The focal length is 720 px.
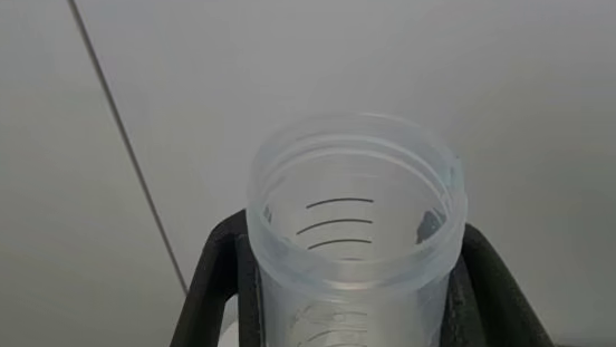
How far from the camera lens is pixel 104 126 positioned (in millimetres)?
367

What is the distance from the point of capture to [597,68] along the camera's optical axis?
0.915 ft

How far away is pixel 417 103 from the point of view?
311mm

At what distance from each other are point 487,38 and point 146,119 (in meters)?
0.17

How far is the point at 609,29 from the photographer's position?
0.27 meters

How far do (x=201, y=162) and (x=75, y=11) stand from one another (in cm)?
9.4

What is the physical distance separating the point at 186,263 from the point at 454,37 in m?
0.23

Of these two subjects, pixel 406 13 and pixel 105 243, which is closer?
pixel 406 13

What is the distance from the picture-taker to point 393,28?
0.948 ft

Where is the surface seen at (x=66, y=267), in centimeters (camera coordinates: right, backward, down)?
(-16.0, -46.8, 6.2)

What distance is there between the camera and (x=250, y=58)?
0.32 metres

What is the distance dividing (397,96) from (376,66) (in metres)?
0.02

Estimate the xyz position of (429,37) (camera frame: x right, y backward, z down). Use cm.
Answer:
(4.7, -28.7, -5.2)

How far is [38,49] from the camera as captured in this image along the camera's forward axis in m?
0.34

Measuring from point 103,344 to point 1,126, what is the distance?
216mm

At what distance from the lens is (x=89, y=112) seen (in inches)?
14.22

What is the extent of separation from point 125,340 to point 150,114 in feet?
0.77

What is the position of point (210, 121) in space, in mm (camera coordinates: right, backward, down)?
(-47, -348, -24)

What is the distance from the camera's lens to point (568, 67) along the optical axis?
28.2 centimetres
